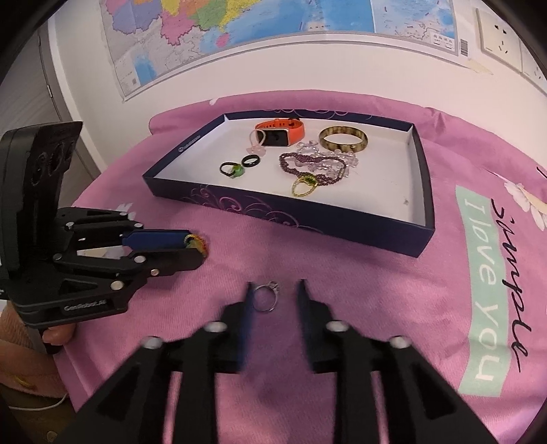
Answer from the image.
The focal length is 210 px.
- What's the straight distance from the spot at pixel (361,230) over to the spot at pixel (343,268), in m?
- 0.029 metres.
- Give the depth of the spot at pixel (361,230) relative to the camera. [m]
- 0.130 metres.
- Is the spot at pixel (343,268) in excess of 0.24 metres from the lens?
- No.
- What's the range from the camera to the spot at pixel (121,325), in m?
- 0.127 metres.
- Camera-to-spot at pixel (308,225) range, in m?
- 0.152 metres.
- Quick sanity check: the spot at pixel (171,251) more than 0.2 metres out from the camera?
- No.
- How far off is the spot at pixel (308,225) from the spot at pixel (121,325), in m?
- 0.173 metres.
